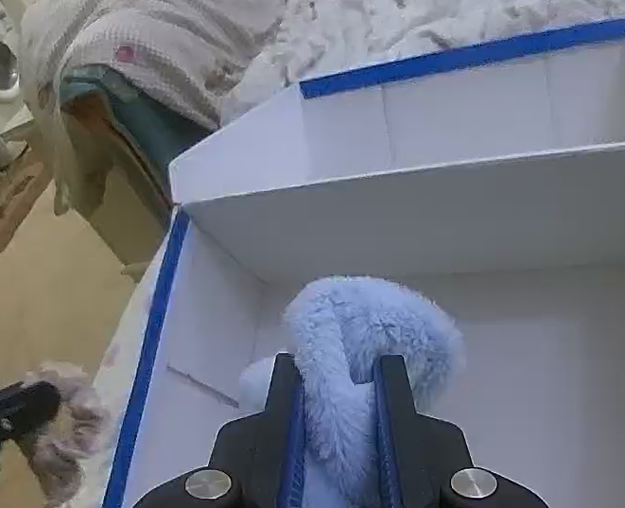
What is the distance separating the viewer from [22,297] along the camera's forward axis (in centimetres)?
174.3

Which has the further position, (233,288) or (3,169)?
(3,169)

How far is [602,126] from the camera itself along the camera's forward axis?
45.6cm

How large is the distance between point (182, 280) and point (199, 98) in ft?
1.278

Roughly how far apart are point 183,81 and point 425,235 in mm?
445

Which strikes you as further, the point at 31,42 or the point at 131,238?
the point at 131,238

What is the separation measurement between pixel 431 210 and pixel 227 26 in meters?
0.574

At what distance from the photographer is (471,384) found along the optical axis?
0.372 m

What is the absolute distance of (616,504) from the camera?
0.952ft

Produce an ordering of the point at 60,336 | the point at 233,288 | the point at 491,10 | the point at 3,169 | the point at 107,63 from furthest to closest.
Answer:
the point at 3,169 > the point at 60,336 > the point at 491,10 > the point at 107,63 > the point at 233,288

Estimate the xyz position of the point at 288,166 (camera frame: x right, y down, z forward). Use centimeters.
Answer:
(-2.3, -8.3, 55.0)

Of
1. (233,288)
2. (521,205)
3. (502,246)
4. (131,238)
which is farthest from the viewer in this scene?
(131,238)

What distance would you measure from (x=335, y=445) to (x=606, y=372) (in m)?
0.290

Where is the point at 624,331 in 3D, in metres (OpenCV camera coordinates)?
(0.201, 0.052, 0.336)

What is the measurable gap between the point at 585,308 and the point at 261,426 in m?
0.320

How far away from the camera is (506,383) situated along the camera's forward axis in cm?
36.0

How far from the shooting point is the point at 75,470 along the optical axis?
256mm

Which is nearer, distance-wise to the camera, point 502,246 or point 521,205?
point 521,205

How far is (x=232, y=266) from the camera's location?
451 mm

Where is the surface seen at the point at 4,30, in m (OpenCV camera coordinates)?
(-1.704, -1.193, 2.697)

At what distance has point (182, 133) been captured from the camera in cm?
74.4

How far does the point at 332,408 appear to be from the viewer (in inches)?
4.42

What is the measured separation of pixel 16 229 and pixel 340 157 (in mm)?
1974
